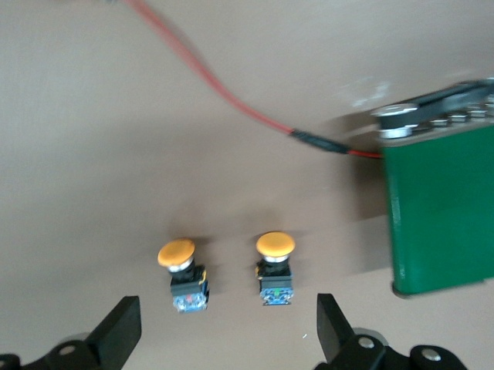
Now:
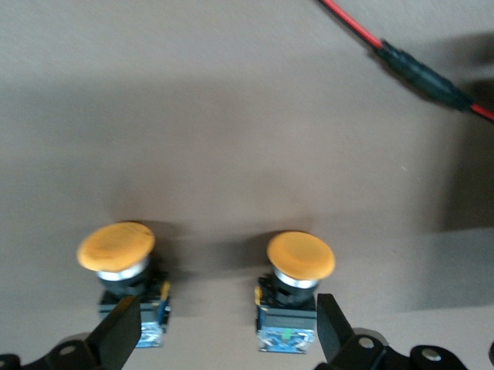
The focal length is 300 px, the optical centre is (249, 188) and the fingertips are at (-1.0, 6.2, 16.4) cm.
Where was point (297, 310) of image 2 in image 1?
[280, 276]
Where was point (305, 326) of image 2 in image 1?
[286, 285]
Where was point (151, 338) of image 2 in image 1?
[200, 303]
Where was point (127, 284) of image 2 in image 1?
[184, 272]
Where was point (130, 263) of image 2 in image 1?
[184, 260]
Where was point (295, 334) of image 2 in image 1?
[282, 292]
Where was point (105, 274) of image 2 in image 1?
[172, 267]
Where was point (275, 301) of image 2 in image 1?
[265, 272]
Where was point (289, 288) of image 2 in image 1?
[271, 263]
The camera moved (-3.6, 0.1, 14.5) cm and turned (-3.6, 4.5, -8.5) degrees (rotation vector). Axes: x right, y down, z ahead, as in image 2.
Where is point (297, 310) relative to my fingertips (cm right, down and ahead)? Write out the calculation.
Match in image 1: (280, 276)
Lens distortion: small
With the camera's turn undone = (280, 276) rotated by (3.6, -4.5, 8.5) degrees = (244, 257)
Disparity in x = 244 - 297 = -53 px
Pixels from centre = 244 - 249 = -5 px
Depth = (focal length × move right - pixels from centre × move ahead) / disparity = (300 × (-3.6) - (-5) × 14.5) / (-53) = (-1080 - (-72.5)) / (-53) = -1007.5 / (-53) = 19.0 cm
Right of the camera = (x - centre x) × depth / focal length = (297 - 249) × 19.0 / 300 = 3.0 cm
Down from the camera = (y - centre y) × depth / focal length = (310 - 188) × 19.0 / 300 = 7.7 cm
From the fingertips = (right, down, depth) - fingertips = (3.0, 7.7, 19.0) - (-1.0, 6.2, 16.4) = (4.0, 1.5, 2.6) cm
Between the fingers? no
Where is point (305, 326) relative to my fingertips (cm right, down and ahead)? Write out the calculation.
Match in image 1: (286, 285)
Lens distortion: small
With the camera's turn undone = (286, 285) rotated by (3.6, -4.5, 8.5) degrees = (249, 267)
Disparity in y = 267 - 326 = -59 px
Pixels from centre = 267 - 188 = 79 px
Depth = (focal length × move down - pixels from centre × move ahead) / disparity = (300 × 0.1 - 79 × 14.5) / (-59) = (30 - 1145.5) / (-59) = -1115.5 / (-59) = 18.9 cm
Right of the camera = (x - centre x) × depth / focal length = (305 - 249) × 18.9 / 300 = 3.5 cm
Down from the camera = (y - centre y) × depth / focal length = (326 - 188) × 18.9 / 300 = 8.7 cm
From the fingertips = (right, down, depth) - fingertips = (3.5, 8.7, 18.9) - (-1.0, 6.2, 16.4) = (4.5, 2.5, 2.5) cm
Between the fingers? no
